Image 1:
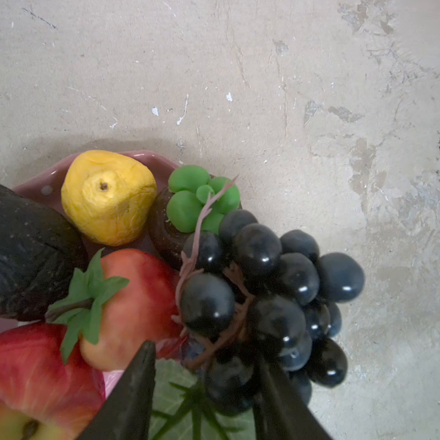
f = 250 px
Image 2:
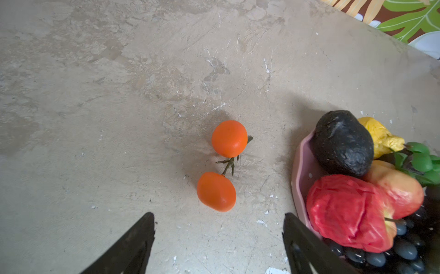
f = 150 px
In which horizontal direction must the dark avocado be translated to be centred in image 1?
Right.
